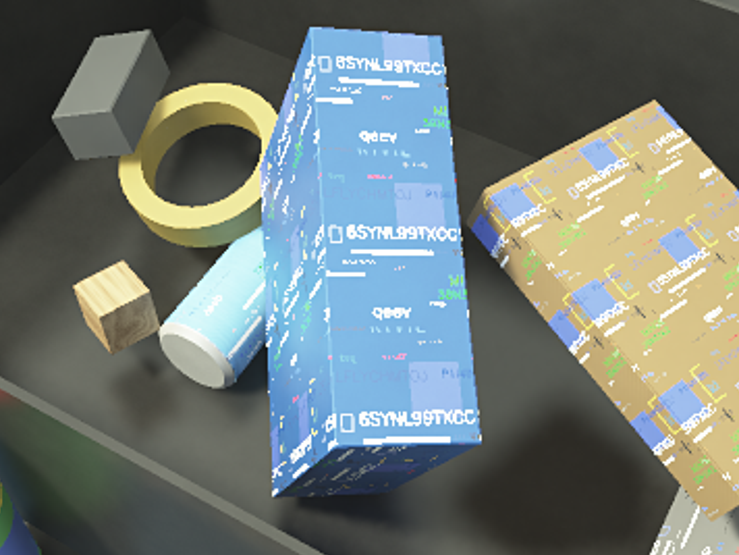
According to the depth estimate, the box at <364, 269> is 46.3 cm from the camera.
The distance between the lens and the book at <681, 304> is 50.2 cm.
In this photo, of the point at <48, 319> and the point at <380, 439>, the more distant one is the point at <48, 319>.
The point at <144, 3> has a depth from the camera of 81.0 cm.
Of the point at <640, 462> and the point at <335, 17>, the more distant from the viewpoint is the point at <335, 17>.
